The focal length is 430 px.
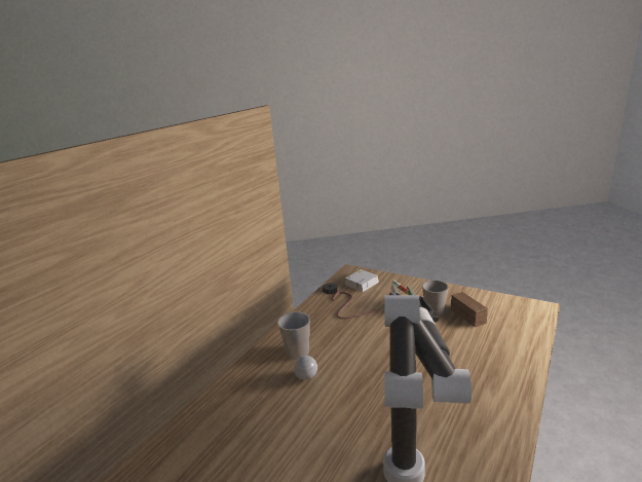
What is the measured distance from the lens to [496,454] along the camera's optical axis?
809 mm

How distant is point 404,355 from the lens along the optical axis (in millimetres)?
719

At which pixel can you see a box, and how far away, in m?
[362, 281], 1.411 m

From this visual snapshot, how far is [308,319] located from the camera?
1.104 m

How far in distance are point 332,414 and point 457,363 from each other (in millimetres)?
338

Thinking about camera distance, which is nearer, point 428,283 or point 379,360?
point 379,360

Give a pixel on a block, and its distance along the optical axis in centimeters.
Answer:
(468,309), 118.5 centimeters

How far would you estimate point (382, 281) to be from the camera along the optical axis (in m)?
1.457

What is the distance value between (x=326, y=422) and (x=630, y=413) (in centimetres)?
173.7

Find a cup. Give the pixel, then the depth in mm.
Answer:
(436, 297), 1212 mm

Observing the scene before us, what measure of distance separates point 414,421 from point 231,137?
3.337 feet

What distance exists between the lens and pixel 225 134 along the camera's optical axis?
4.455 ft

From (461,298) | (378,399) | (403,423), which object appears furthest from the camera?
(461,298)

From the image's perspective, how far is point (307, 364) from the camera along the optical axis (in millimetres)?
1013

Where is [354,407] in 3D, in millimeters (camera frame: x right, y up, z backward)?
(74, -364, -945)

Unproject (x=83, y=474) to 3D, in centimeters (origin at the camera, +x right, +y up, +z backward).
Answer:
(-60.1, -59.1, -109.5)

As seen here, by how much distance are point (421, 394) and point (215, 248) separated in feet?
2.926

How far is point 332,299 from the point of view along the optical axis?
53.86 inches

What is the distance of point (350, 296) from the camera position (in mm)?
1373

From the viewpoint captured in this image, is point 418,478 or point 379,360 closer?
point 418,478
